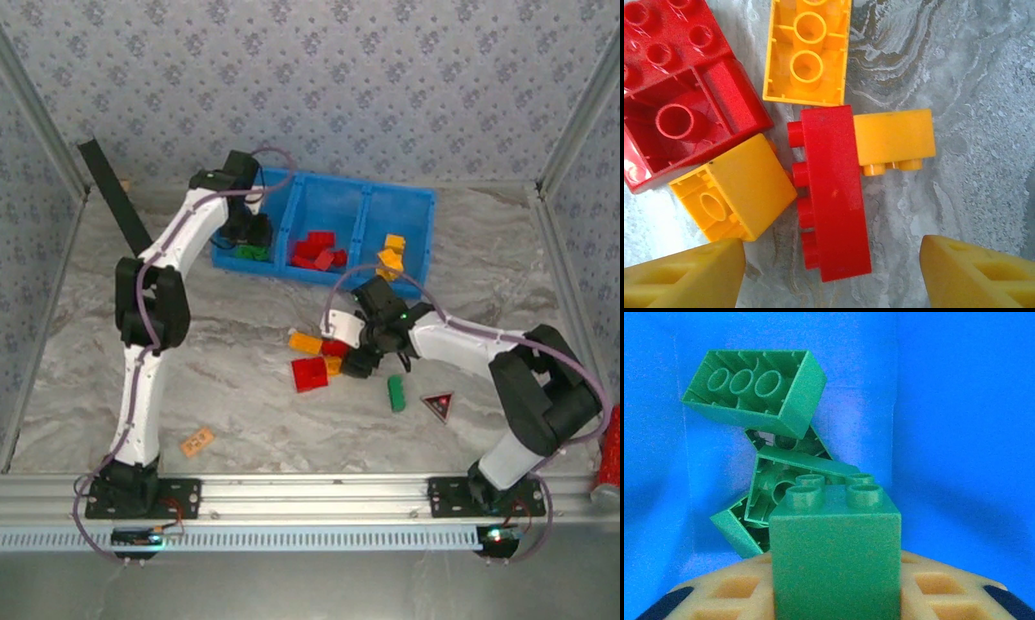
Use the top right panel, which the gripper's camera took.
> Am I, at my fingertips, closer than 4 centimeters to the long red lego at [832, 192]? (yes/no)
Yes
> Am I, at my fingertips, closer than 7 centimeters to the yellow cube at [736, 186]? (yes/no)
Yes
